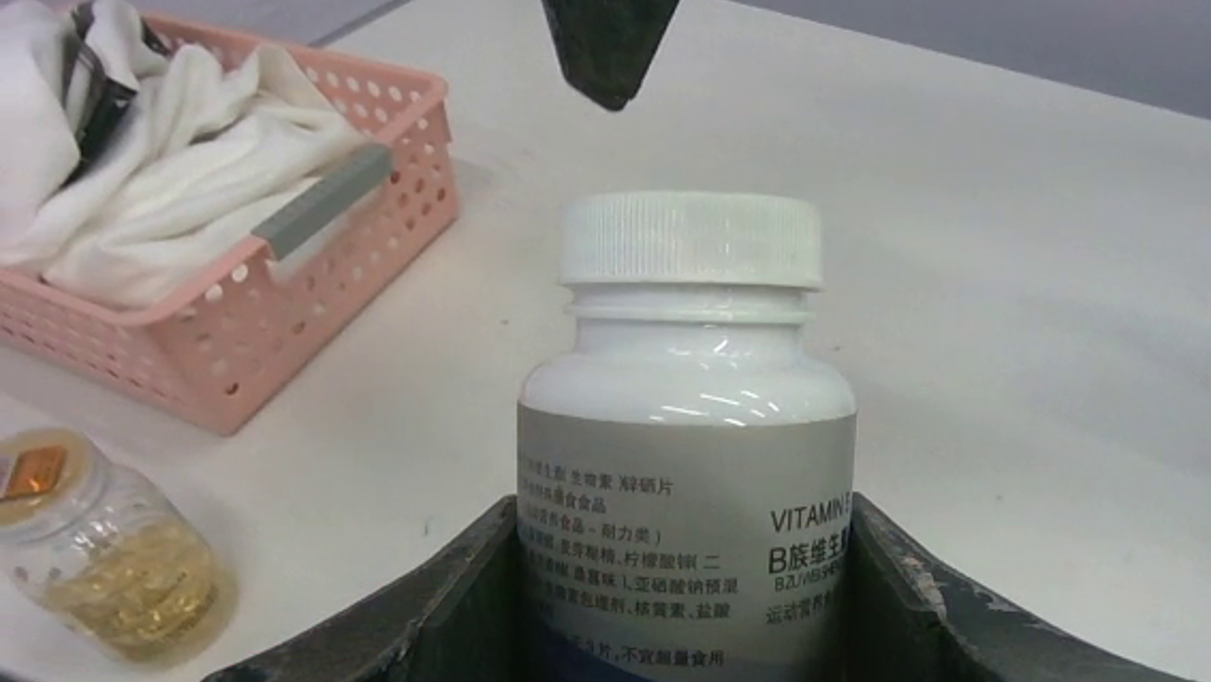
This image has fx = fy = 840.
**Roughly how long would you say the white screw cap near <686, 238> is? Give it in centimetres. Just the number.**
3.4

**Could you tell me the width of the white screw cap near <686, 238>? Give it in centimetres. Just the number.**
1.1

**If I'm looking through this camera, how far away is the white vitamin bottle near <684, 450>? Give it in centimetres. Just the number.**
10.0

